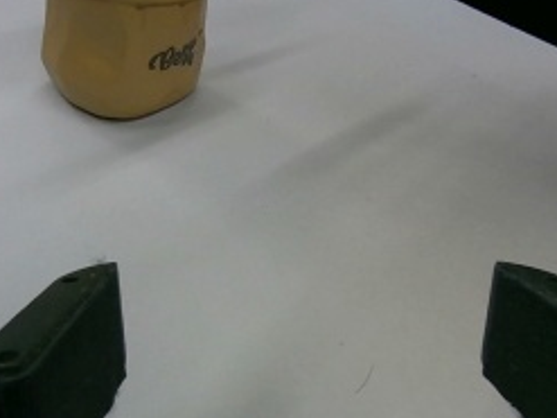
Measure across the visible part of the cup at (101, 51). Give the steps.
Physical size ≈ 8.0 cm
Opposite edges: (41, 51), (201, 51)
Size in the image = 201 - 41 = 160 px
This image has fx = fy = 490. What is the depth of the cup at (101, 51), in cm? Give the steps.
Distance = focal length × physical size / size in the image = 490 × 8.0 / 160 = 24.5 cm
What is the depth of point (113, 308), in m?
0.093
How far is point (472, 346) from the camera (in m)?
0.198
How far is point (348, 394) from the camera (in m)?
0.172
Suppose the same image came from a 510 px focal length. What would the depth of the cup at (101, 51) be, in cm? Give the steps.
Distance = focal length × physical size / size in the image = 510 × 8.0 / 160 = 25.5 cm
